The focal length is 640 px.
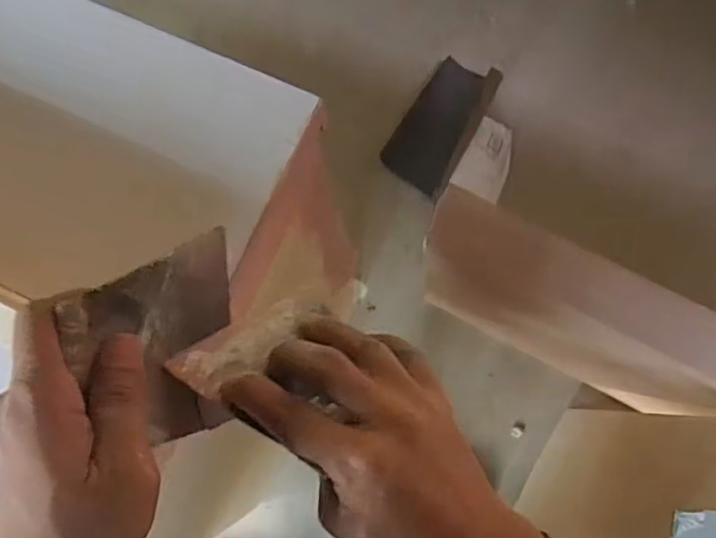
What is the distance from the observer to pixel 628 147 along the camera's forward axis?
1485 mm

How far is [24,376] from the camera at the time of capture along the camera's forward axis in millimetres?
259

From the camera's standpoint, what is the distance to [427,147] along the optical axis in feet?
4.357

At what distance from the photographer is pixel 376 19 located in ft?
4.974

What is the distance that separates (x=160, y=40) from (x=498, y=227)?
34.9cm

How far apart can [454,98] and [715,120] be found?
0.604 meters

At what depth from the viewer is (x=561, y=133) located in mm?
1512

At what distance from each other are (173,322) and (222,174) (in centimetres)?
26.4

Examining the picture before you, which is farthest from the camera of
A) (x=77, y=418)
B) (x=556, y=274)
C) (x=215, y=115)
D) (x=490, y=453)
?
(x=490, y=453)

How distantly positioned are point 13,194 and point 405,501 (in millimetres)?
706

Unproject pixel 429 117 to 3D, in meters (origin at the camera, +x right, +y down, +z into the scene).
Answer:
(0.146, -0.306, 1.324)

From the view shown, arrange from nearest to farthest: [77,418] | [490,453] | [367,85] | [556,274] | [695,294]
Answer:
[77,418]
[556,274]
[490,453]
[695,294]
[367,85]

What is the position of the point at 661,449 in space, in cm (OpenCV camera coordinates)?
(37.2, 22.2, 77.2)

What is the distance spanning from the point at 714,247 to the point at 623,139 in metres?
0.315

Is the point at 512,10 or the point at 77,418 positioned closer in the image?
the point at 77,418

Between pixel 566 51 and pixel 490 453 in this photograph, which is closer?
pixel 490 453

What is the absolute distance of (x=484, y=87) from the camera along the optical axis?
1280 mm

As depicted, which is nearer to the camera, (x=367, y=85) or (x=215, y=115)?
(x=215, y=115)

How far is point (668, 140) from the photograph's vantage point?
1.470 metres

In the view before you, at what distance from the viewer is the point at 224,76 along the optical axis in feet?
1.820

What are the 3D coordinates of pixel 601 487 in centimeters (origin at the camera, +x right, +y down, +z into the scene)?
(32.8, 29.5, 84.3)

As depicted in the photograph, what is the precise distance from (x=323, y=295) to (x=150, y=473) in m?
0.700

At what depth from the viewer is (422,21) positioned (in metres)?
1.501
